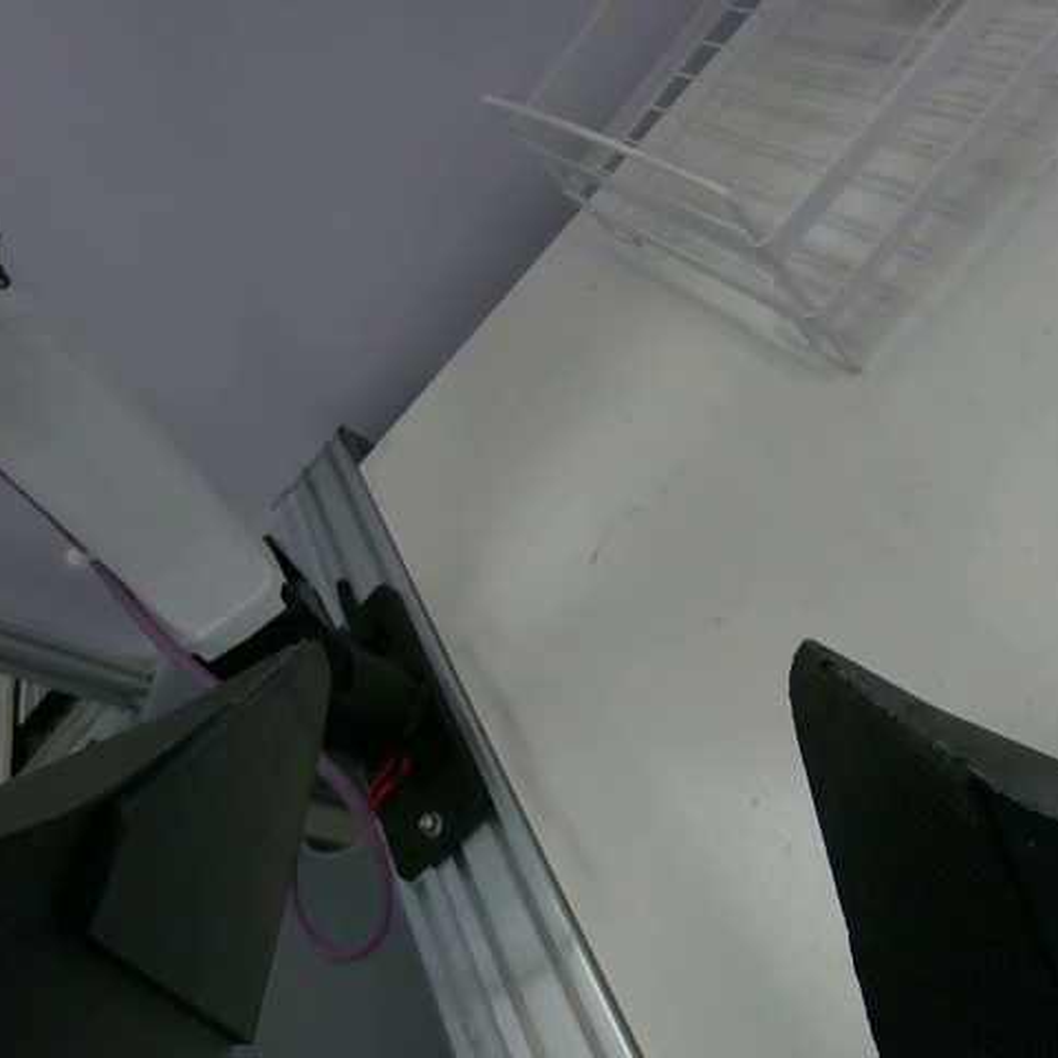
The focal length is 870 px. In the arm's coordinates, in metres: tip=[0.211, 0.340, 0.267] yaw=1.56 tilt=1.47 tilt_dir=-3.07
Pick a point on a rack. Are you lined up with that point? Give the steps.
Rack: at (880, 186)
Spot straight below the gripper: (981, 880)
Offset right in the picture ≈ 0.040 m (measured in the arm's xy plane; from this camera angle, the point appears left of the landing spot)
Offset up in the picture ≈ 0.363 m
Picture right, in the arm's axes = (cos(yaw), sin(yaw)) = (cos(1.56), sin(1.56)) = (0.011, 1.000)
Picture up, in the arm's axes = (-sin(yaw), cos(yaw)) = (-1.000, 0.011)
Move = offset right · picture right + offset up · picture up = 0.040 · (0.011, 1.000) + 0.363 · (-1.000, 0.011) = (-0.363, 0.044) m
New position = tip + move = (0.211, 0.340) + (-0.363, 0.044) = (-0.152, 0.384) m
Length of the move = √((-0.363)² + 0.044²) = 0.366 m
Lined up (within 0.02 m)? 0.366 ≥ 0.02, so no
